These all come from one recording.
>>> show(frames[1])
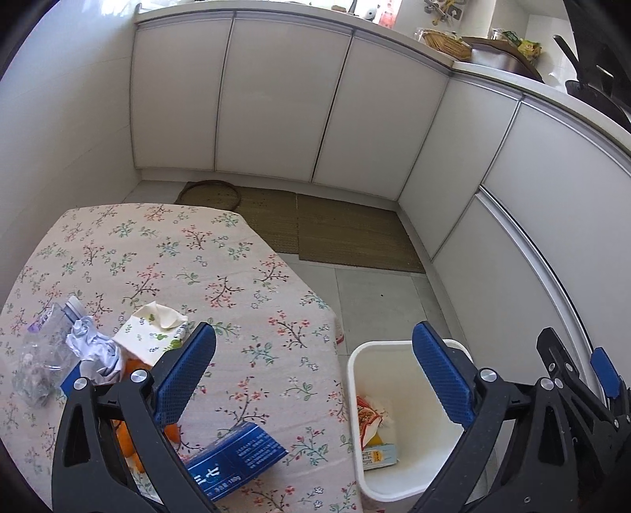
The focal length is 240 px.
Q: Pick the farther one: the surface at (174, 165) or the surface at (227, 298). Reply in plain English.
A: In terms of distance to the camera, between the surface at (174, 165) and the surface at (227, 298) the larger belongs to the surface at (174, 165).
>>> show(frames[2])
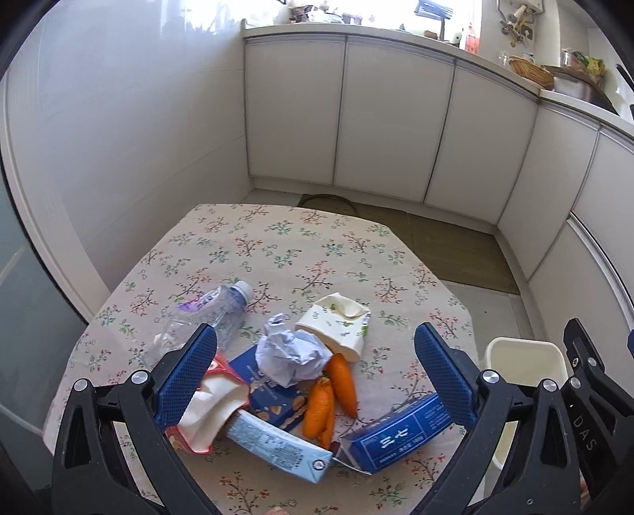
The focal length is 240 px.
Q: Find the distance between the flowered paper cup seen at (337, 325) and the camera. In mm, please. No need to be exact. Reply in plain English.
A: In camera coordinates, the flowered paper cup seen at (337, 325) has a depth of 293 mm.
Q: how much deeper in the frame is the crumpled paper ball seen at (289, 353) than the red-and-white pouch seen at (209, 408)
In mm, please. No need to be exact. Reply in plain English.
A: The front-to-back separation from the red-and-white pouch seen at (209, 408) back to the crumpled paper ball seen at (289, 353) is 49 mm.
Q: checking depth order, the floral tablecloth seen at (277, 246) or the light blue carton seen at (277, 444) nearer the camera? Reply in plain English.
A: Looking at the floral tablecloth seen at (277, 246) and the light blue carton seen at (277, 444), the camera sits closer to the light blue carton.
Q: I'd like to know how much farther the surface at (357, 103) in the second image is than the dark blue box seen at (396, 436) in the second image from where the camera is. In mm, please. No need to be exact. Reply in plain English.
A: The extra depth of the surface at (357, 103) in the second image over the dark blue box seen at (396, 436) in the second image is 594 mm.
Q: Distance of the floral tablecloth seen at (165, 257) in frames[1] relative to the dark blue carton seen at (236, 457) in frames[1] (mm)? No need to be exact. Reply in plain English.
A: The segment joining the dark blue carton seen at (236, 457) in frames[1] and the floral tablecloth seen at (165, 257) in frames[1] has a length of 298 mm.
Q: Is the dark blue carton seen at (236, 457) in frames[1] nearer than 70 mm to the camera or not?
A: no
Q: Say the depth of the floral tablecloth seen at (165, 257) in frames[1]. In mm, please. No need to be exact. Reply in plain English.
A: The estimated depth of the floral tablecloth seen at (165, 257) in frames[1] from the camera is 326 mm.
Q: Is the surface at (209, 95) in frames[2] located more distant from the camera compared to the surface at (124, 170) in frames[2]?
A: yes
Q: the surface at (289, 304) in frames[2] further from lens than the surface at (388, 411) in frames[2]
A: yes
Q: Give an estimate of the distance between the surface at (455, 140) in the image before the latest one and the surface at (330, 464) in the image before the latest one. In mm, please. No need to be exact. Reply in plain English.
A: In the real scene, the surface at (455, 140) in the image before the latest one and the surface at (330, 464) in the image before the latest one are separated by 904 mm, point to point.
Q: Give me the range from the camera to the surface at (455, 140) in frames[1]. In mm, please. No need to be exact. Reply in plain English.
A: The camera sees the surface at (455, 140) in frames[1] at a depth of 659 mm.
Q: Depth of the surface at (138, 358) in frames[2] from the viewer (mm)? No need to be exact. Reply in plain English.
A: The distance between the camera and the surface at (138, 358) in frames[2] comes out to 252 mm.
